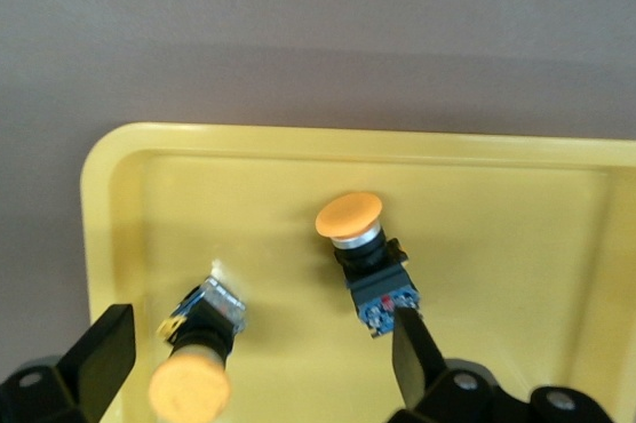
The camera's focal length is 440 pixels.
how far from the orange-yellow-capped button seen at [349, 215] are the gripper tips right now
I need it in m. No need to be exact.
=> Close to 0.10 m.
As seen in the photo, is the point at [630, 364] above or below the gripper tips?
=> The point at [630, 364] appears below the gripper tips in the photo.
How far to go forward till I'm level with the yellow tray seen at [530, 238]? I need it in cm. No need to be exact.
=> It's 11 cm.
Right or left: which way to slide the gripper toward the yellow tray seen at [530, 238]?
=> The answer is right.
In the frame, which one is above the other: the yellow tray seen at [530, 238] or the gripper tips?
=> In the frame, the yellow tray seen at [530, 238] is above the gripper tips.
